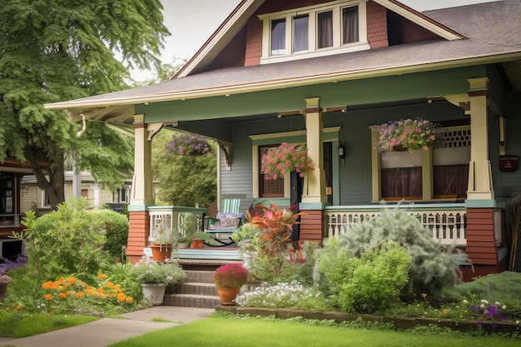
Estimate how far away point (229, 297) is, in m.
8.789
